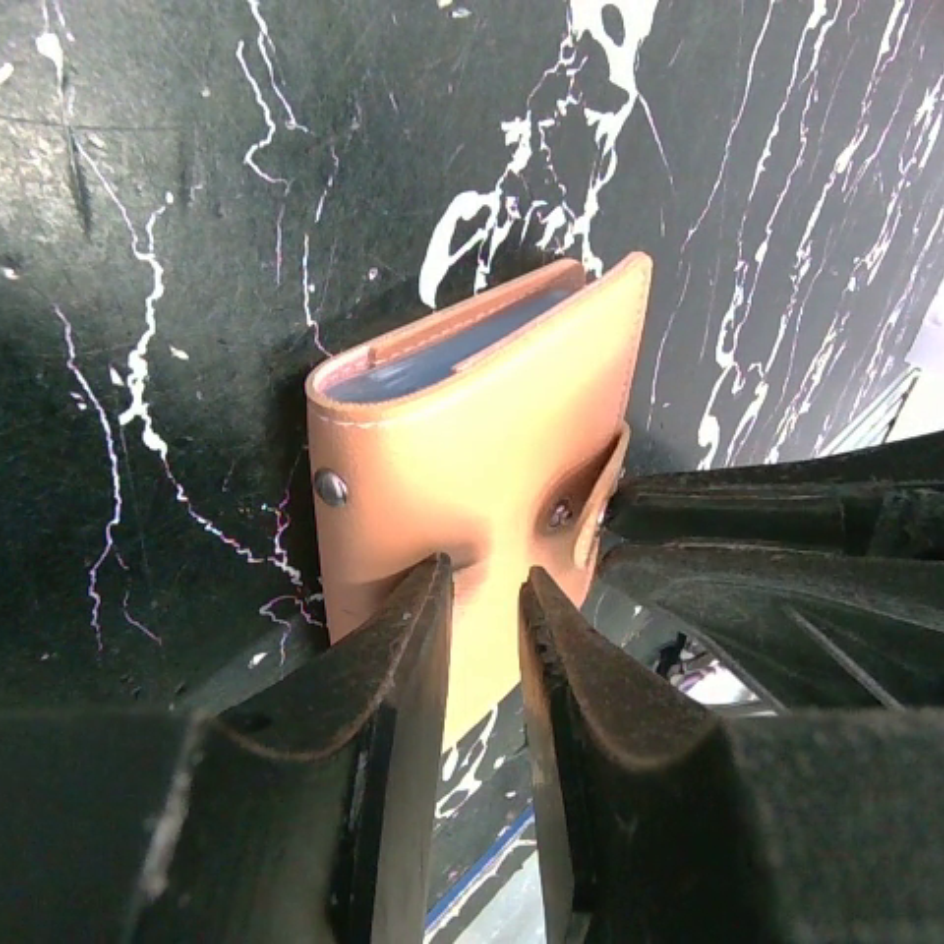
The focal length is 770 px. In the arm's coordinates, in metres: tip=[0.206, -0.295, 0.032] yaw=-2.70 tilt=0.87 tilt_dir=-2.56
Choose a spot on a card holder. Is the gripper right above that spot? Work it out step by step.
Card holder: at (471, 433)
Where the gripper would land: (469, 568)
Gap right in the image ≈ 0.000 m
Gap up in the image ≈ 0.034 m
Image right, in the arm's axes = (cos(yaw), sin(yaw)) = (cos(-2.70), sin(-2.70)) = (-0.904, -0.427)
Image up, in the arm's axes = (-sin(yaw), cos(yaw)) = (0.427, -0.904)
Move = gap right × image right + gap up × image up = 0.000 × (-0.904, -0.427) + 0.034 × (0.427, -0.904) = (0.015, -0.031) m
Goal = tip + move = (0.206, -0.295) + (0.015, -0.031) = (0.221, -0.326) m
Length of the move = √(0.015² + (-0.031)²) = 0.034 m
Lined up (within 0.02 m)? 0.034 ≥ 0.02, so no
